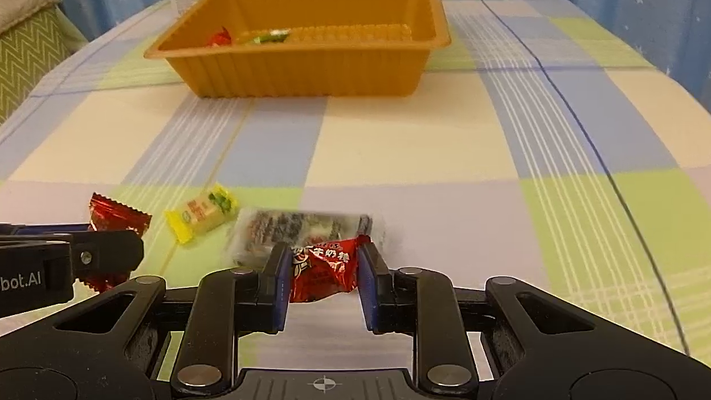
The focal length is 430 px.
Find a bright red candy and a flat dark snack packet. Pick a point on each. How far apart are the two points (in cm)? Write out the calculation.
Bright red candy: pixel (325, 266), depth ≈ 13.5 cm
Flat dark snack packet: pixel (302, 229), depth ≈ 22.6 cm
Offset in the image plane ≈ 1.3 cm
Depth offset = 22.6 - 13.5 = 9.1 cm
Straight-line distance = sqrt(offset in the image plane^2 + depth offset^2) = sqrt(1.3^2 + 9.1^2) = 9.2 cm
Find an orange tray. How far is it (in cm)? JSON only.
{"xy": [302, 81], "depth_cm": 37.9}
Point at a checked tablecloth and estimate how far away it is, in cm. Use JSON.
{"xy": [438, 150], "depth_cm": 31.0}
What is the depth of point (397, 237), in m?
0.24
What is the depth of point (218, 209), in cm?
26.1
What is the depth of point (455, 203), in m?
0.26
